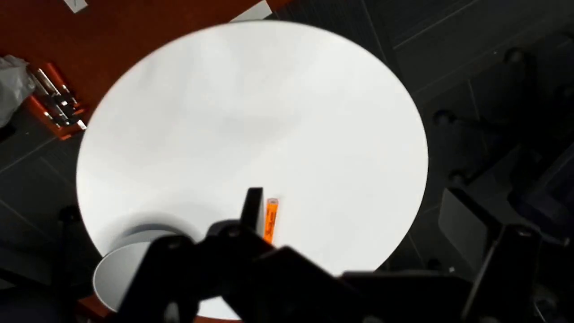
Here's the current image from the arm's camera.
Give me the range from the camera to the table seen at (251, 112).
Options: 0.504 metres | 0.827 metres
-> 0.504 metres
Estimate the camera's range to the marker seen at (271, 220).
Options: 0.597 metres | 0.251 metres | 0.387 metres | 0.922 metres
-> 0.597 metres
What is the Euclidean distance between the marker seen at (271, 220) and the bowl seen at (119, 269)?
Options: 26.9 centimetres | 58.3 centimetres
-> 26.9 centimetres
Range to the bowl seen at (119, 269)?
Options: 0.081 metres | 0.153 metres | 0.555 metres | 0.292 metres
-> 0.555 metres
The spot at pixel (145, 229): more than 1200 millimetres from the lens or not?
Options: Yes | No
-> No
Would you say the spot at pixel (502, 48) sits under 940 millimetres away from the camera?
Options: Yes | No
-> No
